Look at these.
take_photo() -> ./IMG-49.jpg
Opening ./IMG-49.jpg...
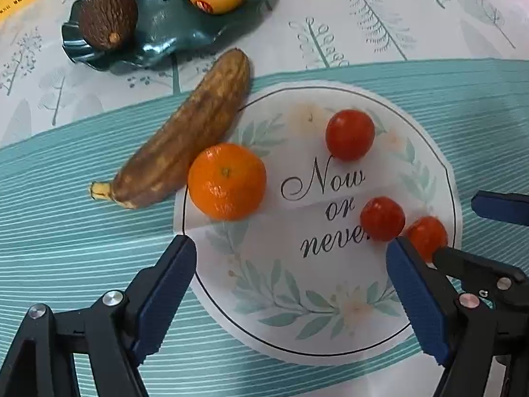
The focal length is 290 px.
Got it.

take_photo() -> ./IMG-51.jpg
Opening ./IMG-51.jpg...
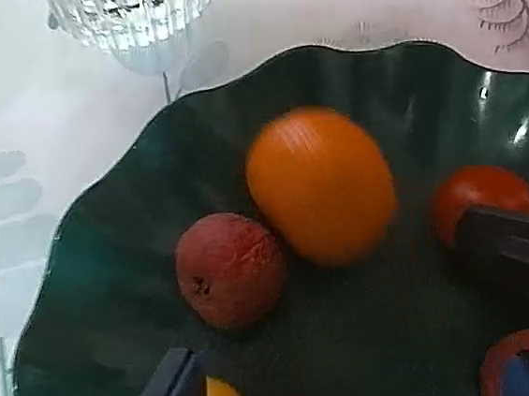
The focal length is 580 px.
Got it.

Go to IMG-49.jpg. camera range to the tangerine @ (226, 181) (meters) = 0.154
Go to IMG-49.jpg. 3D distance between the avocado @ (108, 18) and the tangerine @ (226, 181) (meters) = 0.184
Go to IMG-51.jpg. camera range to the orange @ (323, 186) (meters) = 0.157
